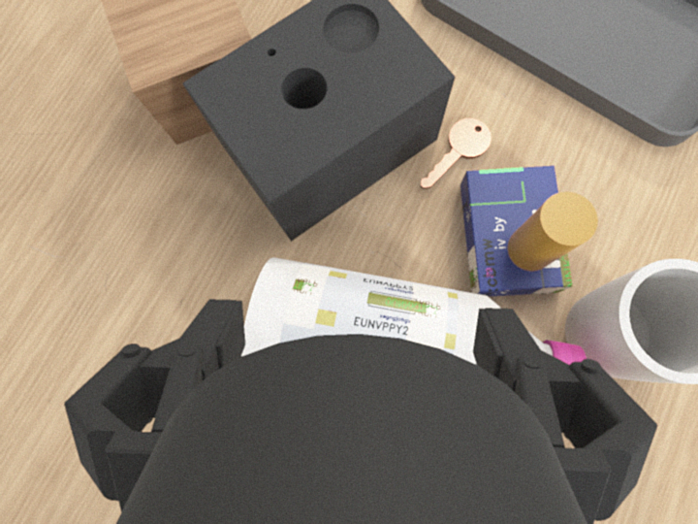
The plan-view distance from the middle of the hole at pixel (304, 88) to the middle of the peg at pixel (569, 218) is 12.2 cm.
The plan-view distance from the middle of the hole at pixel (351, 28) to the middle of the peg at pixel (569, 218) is 12.5 cm.
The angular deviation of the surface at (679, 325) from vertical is 3°.
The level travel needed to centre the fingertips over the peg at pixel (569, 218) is 9.2 cm.
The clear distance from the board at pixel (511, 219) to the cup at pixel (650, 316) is 0.8 cm.
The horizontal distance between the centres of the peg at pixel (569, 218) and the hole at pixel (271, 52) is 14.4 cm.
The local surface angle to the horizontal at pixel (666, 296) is 88°.
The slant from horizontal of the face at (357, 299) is 29°.
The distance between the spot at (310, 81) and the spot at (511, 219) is 11.6 cm.
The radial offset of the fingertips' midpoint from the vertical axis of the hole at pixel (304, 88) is 10.8 cm.
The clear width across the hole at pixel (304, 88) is 2.0 cm.
